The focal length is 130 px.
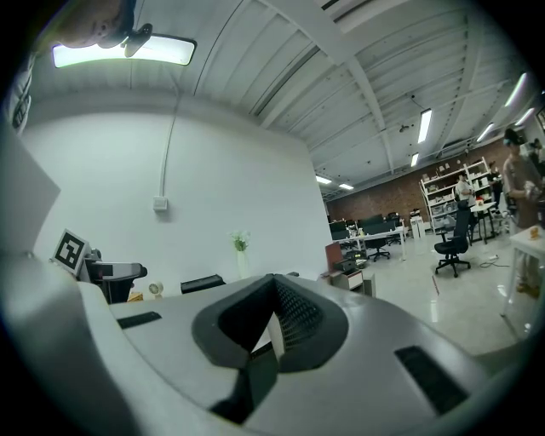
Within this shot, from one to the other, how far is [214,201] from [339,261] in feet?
5.28

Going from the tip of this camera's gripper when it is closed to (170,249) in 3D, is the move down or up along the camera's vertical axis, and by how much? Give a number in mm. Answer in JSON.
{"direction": "down", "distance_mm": 167}

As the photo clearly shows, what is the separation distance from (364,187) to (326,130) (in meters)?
3.90

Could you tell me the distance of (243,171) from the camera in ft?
3.90

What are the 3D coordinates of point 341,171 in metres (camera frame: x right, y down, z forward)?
(2.236, -1.443, 3.918)

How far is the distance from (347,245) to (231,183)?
4795mm

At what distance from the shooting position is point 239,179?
1.14 metres

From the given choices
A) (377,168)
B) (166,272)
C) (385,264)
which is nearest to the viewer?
(166,272)

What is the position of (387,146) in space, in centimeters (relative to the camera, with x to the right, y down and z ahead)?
(267.6, -161.0, 225.9)

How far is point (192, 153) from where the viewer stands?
0.90 meters

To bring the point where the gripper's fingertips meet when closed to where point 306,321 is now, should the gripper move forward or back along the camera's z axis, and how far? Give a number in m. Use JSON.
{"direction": "back", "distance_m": 0.042}

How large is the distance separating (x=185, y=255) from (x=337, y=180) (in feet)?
16.54

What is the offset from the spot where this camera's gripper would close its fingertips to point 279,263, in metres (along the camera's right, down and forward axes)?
(0.051, 0.412, 1.068)

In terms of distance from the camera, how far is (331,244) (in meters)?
1.84

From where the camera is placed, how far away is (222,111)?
119.5 centimetres

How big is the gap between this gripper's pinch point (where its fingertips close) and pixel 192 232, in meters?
0.88

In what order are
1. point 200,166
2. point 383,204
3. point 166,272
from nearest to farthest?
point 166,272 < point 200,166 < point 383,204

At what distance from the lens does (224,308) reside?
5.6 cm

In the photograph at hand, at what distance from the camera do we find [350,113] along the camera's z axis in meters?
1.63

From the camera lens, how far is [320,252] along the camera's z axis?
64.20 inches

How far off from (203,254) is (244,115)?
1677 millimetres

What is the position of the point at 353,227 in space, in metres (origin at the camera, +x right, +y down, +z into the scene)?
(2.868, 0.481, 4.260)

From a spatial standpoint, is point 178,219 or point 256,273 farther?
point 256,273

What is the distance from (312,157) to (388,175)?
395.7 cm

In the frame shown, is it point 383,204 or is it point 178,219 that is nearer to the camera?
point 178,219

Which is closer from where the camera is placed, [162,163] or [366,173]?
[162,163]

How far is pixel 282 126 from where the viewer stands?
1.83 metres
